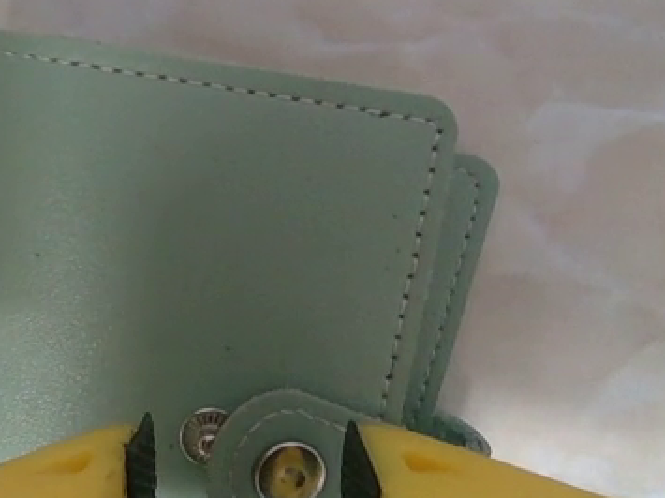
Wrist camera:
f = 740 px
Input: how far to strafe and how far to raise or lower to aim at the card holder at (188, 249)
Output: left by 0.8 centimeters / up by 1.9 centimeters
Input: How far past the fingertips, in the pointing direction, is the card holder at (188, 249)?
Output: 2.0 centimeters
